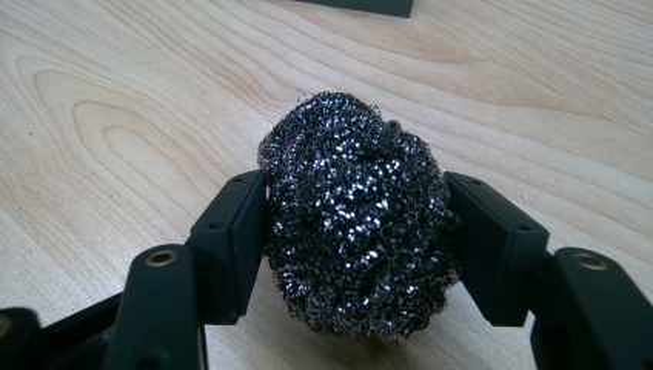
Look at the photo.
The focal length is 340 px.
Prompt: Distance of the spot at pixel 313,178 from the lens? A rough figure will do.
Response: 8 cm

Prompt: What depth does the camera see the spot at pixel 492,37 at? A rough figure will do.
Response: 16 cm

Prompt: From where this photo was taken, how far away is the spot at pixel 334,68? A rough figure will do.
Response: 15 cm

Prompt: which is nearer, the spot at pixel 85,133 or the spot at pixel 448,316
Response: the spot at pixel 448,316

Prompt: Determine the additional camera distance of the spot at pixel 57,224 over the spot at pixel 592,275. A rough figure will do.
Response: 6 cm

